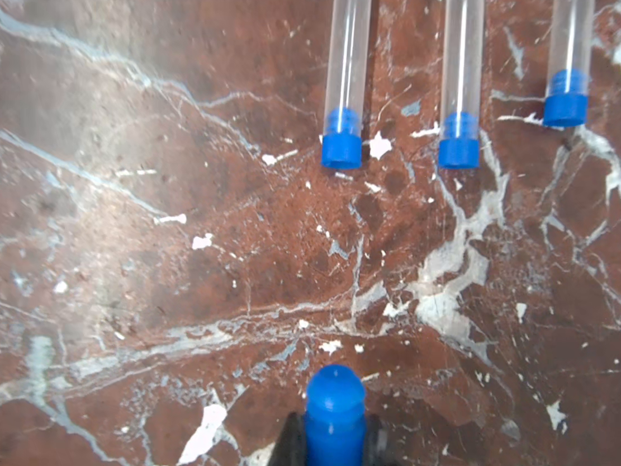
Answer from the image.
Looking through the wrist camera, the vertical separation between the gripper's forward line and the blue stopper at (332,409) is 12 mm up.
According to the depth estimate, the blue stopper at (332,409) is 86 mm from the camera.
